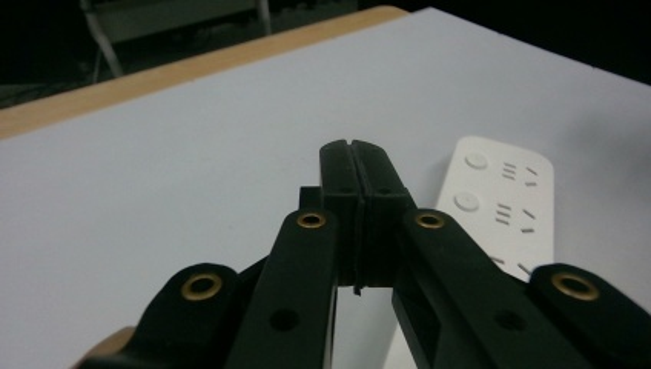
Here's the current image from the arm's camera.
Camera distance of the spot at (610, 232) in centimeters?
23.2

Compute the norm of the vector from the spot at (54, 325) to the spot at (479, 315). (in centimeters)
23.4

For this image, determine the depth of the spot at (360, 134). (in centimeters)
31.2

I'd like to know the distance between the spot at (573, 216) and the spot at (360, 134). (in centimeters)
17.9

